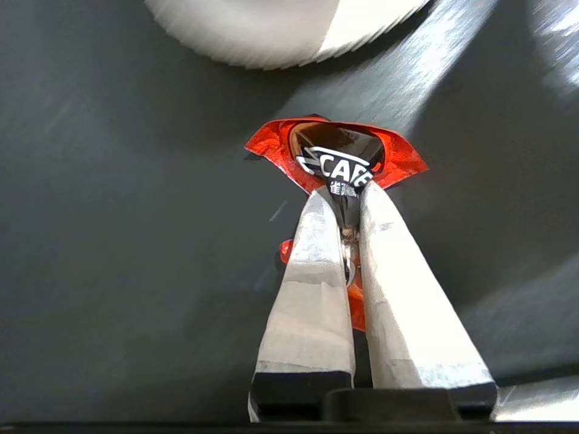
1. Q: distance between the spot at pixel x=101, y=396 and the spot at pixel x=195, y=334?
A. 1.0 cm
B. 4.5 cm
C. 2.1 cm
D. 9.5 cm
B.
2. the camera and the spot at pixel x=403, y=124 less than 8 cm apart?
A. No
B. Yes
A.
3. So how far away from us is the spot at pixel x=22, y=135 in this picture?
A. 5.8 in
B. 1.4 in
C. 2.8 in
A.
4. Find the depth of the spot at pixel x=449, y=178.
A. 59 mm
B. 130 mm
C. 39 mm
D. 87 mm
B.
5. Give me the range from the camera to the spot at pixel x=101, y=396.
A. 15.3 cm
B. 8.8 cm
A.
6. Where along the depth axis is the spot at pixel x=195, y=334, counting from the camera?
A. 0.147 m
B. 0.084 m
A.
